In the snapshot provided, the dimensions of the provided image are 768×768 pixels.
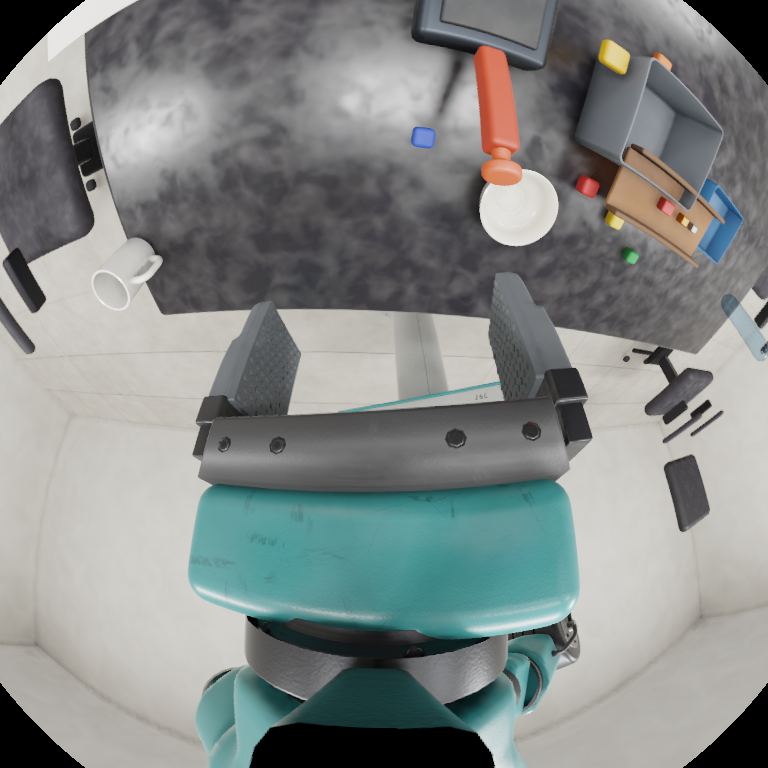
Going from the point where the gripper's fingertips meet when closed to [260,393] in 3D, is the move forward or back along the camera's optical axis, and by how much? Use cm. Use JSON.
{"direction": "back", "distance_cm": 2.0}

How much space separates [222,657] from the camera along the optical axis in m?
1.387

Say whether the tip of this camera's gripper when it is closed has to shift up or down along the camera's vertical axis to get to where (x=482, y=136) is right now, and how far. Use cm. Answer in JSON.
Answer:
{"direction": "up", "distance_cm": 16.7}

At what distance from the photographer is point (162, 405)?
7.190 feet

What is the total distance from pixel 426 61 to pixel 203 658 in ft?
10.769

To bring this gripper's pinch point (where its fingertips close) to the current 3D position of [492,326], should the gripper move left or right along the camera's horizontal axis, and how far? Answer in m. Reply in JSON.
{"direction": "right", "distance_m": 0.048}

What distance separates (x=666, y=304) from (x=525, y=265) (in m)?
0.440

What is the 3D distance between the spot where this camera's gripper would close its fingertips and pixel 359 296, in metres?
0.356

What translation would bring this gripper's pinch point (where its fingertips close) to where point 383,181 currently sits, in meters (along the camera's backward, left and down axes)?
(-0.179, 0.001, -0.223)

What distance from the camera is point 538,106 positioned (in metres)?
0.203

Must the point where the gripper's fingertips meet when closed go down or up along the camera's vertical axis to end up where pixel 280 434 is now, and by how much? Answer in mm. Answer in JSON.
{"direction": "down", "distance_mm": 43}

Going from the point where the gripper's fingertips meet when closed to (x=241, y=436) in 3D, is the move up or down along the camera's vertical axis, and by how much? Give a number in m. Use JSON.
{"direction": "down", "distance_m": 0.045}

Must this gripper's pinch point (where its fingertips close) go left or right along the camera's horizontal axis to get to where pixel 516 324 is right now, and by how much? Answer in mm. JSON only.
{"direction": "right", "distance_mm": 43}

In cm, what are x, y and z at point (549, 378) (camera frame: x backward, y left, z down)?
(-7.3, -4.6, -0.2)

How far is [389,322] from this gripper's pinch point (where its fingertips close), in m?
1.403

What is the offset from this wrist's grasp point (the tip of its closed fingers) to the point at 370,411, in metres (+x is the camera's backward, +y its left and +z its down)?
(0.057, 0.004, 0.037)

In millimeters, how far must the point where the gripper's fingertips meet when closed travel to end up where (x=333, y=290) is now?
354

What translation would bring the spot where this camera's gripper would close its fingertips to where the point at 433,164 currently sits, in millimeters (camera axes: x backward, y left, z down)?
(-159, -60, -240)

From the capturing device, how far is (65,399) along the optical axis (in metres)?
2.056
